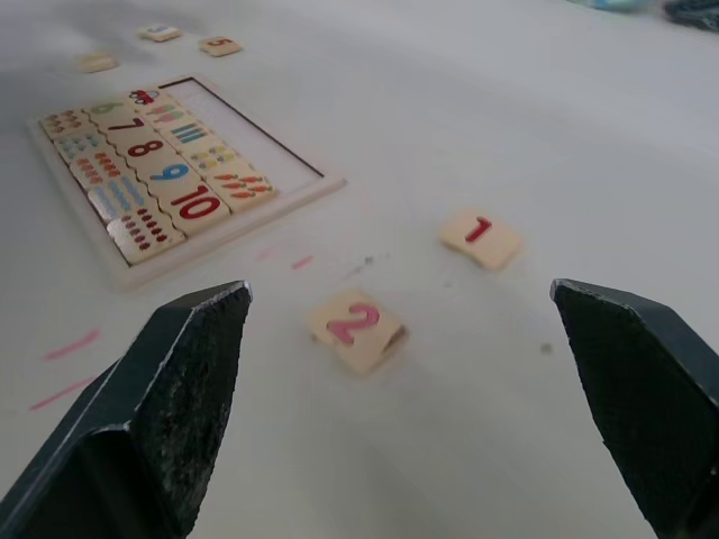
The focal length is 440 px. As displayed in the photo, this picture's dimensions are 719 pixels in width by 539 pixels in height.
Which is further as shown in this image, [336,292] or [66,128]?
[66,128]

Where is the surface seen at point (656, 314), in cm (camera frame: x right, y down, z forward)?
(5.0, 0.8, 7.2)

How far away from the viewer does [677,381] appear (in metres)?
0.063

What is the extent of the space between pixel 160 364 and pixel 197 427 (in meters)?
0.015

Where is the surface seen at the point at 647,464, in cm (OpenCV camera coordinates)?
(4.7, 3.2, 7.0)

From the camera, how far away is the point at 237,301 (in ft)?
0.309

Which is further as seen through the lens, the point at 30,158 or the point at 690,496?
the point at 30,158

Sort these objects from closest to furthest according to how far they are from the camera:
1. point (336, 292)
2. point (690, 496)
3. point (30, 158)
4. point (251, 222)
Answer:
point (690, 496)
point (336, 292)
point (251, 222)
point (30, 158)

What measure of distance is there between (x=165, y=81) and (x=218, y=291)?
32.6cm

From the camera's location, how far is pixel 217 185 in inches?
9.56

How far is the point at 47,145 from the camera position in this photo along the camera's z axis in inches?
11.04

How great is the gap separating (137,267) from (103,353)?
4.6cm

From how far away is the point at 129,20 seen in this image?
17.86 inches

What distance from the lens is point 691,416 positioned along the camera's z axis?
0.199 ft

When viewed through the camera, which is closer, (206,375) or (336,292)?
(206,375)

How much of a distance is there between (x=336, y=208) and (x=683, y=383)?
0.620 ft

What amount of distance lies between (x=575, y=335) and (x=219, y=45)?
412mm

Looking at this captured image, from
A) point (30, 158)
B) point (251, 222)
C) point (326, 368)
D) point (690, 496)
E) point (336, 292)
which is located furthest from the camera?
point (30, 158)

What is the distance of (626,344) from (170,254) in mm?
193

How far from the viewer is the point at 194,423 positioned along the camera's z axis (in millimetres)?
70

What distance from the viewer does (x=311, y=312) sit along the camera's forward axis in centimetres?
18.6

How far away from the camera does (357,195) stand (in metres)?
0.241

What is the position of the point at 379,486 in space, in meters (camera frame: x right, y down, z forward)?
(0.006, 0.068, 0.136)
